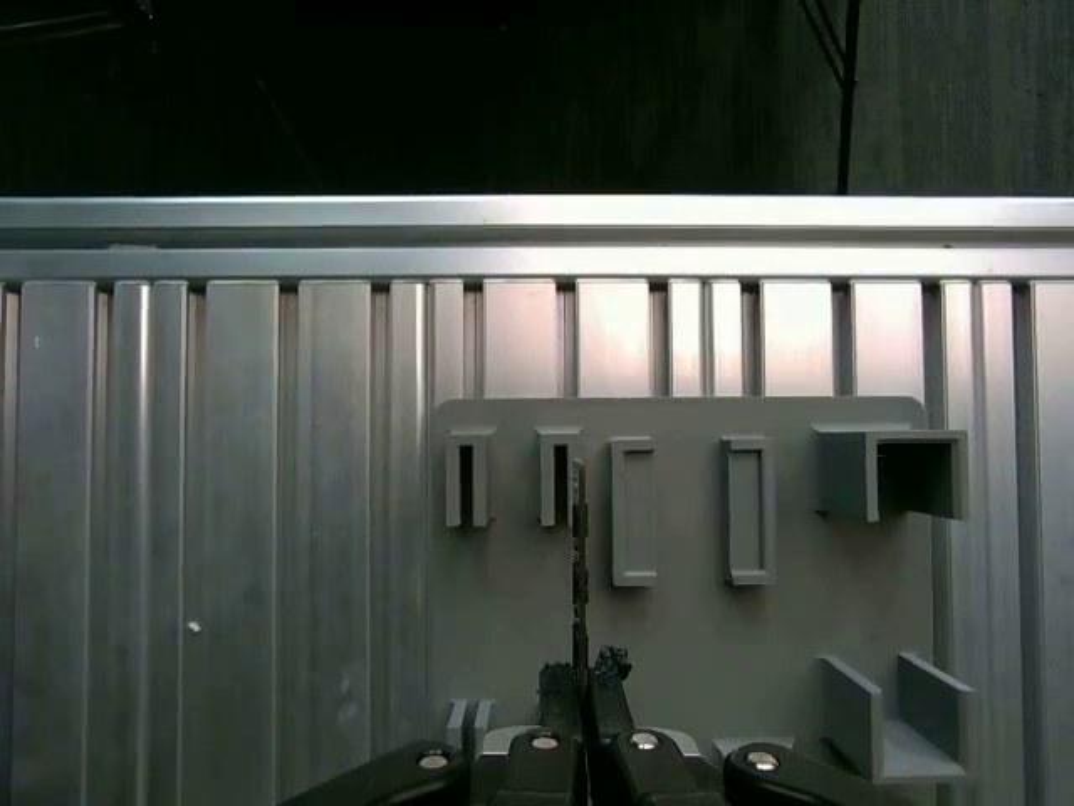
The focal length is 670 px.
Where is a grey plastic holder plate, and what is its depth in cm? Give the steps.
Pixel: (725, 654)
Edges: (430, 572), (930, 569)
Span in the image = √((930 − 430)² + (572 − 569)²) = 500 px
Actual span ≈ 20.9 cm
Distance = focal length × actual span ÷ span in the image = 670 × 20.9 ÷ 500 = 28.0 cm
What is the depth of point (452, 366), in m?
0.28
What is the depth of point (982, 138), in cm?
113.3
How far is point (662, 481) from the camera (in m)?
0.28
